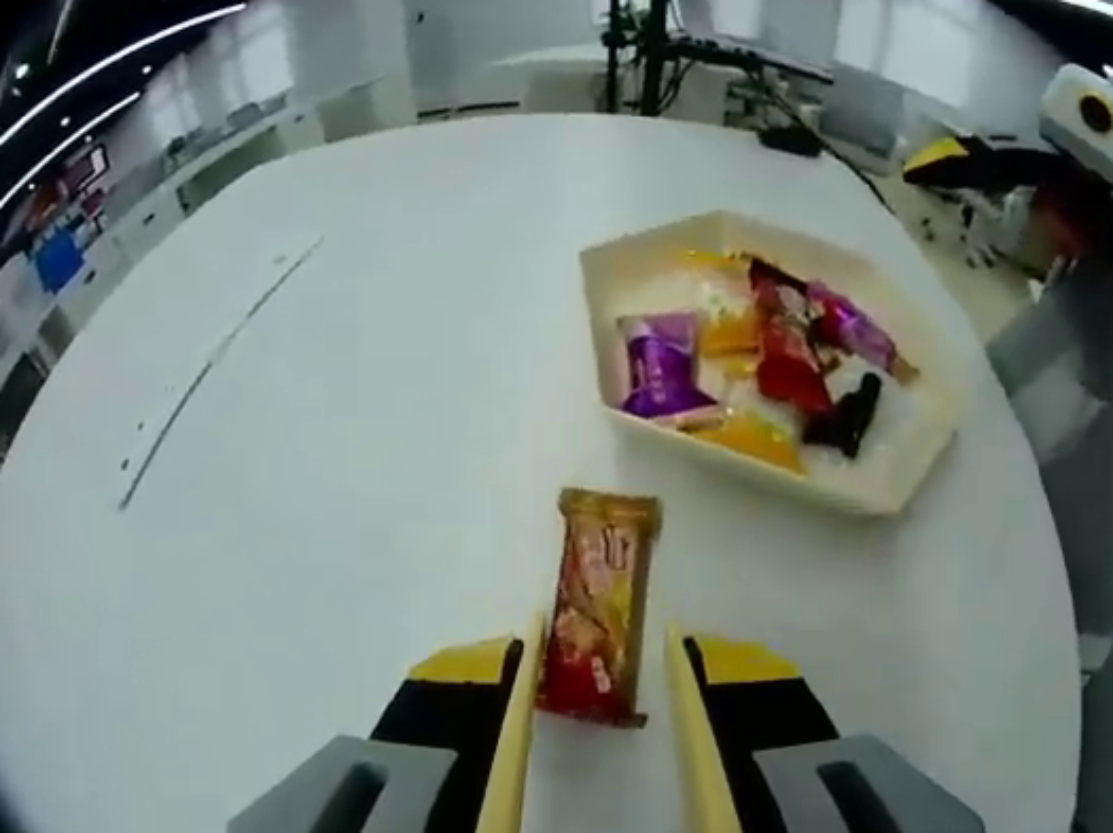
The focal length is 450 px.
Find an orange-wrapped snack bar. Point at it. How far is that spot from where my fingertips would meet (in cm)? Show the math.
Where the fingertips would meet: at (587, 622), depth ≈ 12.4 cm
Orange-wrapped snack bar: at (598, 605), depth ≈ 13.9 cm
Forward = object depth - fingertip depth = 13.9 - 12.4 = 1.5 cm
Right of the fingertips ≈ 0.3 cm
Down from the fingertips ≈ 0.0 cm
Distance = √(forward² + right² + down²) = √(1.5² + 0.3² + 0.0²) = 1.5 cm
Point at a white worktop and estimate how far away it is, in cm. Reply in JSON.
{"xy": [310, 477], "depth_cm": 18.2}
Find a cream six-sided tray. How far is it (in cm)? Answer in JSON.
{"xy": [882, 488], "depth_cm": 15.8}
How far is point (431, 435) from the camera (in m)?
0.195
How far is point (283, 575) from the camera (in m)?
0.153
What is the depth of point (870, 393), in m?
0.185
